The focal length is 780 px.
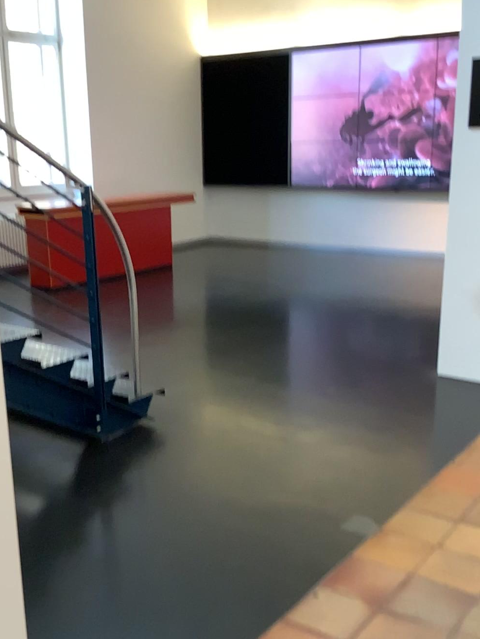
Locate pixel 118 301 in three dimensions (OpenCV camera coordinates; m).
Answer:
(-0.65, -0.10, 4.18)

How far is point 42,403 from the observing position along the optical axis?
381cm

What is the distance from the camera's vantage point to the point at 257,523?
3.20 m

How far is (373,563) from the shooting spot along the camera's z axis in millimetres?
2904

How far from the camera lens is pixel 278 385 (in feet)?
16.2

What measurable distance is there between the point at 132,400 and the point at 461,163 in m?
2.48

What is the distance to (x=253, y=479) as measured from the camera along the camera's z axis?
3625mm

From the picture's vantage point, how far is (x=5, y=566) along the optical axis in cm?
157

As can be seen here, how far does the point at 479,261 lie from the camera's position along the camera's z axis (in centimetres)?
493

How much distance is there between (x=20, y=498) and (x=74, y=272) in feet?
3.48

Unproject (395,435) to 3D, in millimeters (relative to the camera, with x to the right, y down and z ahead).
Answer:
(837, 630, 4191)

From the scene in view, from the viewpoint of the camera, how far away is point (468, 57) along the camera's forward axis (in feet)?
15.4

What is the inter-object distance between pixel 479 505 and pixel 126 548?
60.6 inches

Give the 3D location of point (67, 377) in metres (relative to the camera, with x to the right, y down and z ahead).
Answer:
(-0.86, 0.29, 3.86)

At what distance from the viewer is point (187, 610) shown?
2.61 meters
